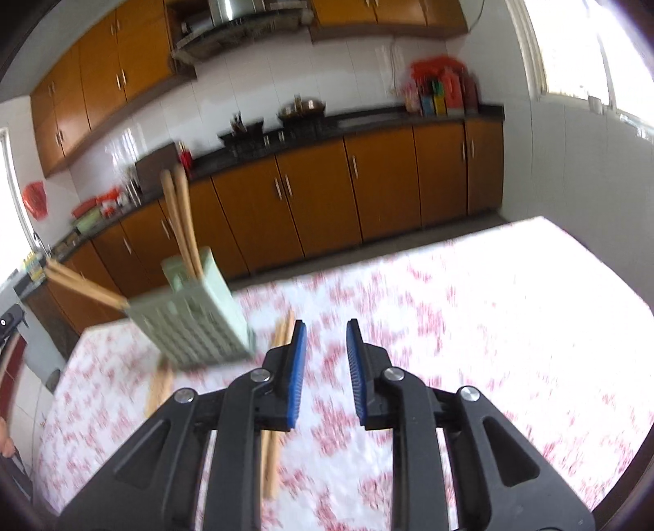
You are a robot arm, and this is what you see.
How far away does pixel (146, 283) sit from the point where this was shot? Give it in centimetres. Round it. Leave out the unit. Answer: 149
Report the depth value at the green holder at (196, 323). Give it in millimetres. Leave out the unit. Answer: 256
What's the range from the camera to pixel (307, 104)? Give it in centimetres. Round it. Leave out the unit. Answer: 123
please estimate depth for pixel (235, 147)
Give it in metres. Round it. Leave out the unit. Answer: 1.38
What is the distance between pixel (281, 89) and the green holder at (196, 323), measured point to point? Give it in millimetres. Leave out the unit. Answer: 1786
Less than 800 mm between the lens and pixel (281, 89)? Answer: No
